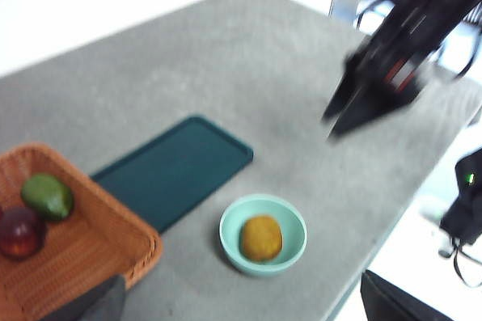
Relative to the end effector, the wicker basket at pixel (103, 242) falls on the left.
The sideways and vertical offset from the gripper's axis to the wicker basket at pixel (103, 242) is 0.20 m left and 0.17 m down.
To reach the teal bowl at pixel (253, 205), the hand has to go right.
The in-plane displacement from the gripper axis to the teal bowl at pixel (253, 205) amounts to 0.01 m right and 0.13 m down.
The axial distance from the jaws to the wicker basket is 0.36 m.
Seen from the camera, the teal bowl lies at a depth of 0.54 m.
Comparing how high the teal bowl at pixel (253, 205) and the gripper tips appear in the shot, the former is higher.
